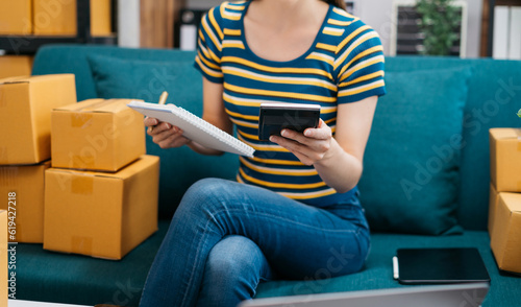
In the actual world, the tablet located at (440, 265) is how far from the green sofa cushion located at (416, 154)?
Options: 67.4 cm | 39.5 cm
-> 39.5 cm
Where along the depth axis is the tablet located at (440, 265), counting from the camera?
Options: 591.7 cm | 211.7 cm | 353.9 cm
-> 211.7 cm
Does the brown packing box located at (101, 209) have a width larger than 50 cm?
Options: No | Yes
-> No
